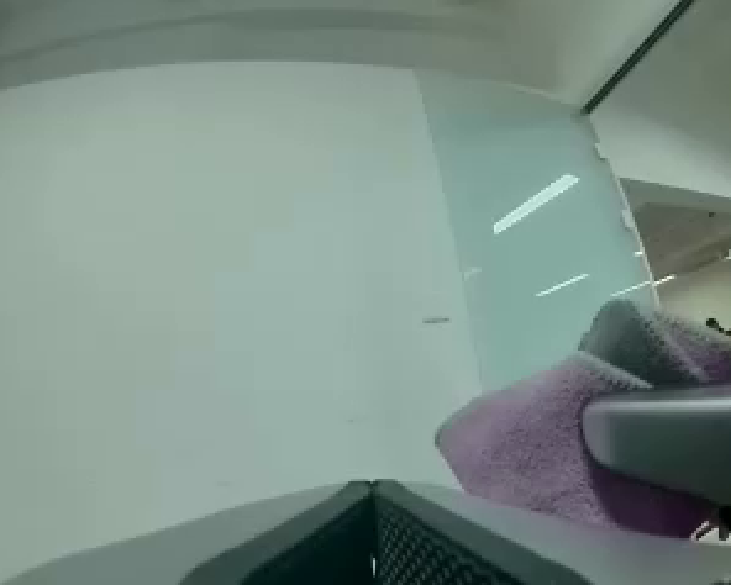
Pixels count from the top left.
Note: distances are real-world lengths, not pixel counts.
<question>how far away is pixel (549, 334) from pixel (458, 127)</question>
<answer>66.5 centimeters</answer>
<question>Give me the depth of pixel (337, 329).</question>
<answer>86.0 centimeters</answer>
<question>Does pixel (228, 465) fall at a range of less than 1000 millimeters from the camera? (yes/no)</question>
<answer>Yes</answer>
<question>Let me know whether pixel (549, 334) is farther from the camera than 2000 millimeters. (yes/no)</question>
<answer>No</answer>
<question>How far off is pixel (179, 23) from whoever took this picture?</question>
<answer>112.4 centimeters</answer>
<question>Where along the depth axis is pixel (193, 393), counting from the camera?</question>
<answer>77.3 centimeters</answer>
